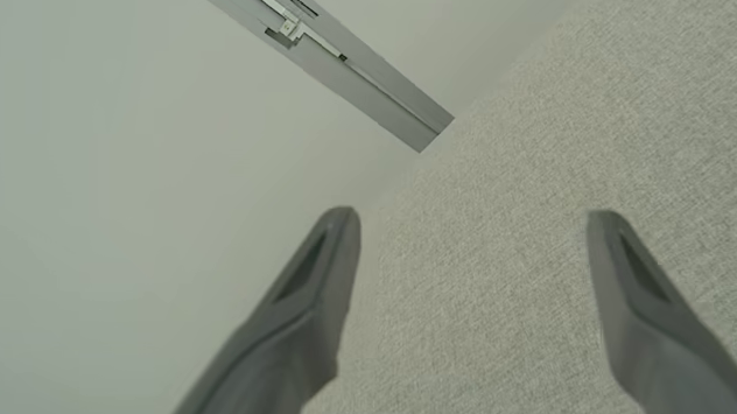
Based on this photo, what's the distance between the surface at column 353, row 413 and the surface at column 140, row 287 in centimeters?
74.1
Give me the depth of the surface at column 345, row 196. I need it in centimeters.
84.6
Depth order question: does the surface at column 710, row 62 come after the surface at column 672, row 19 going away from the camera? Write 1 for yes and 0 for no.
0
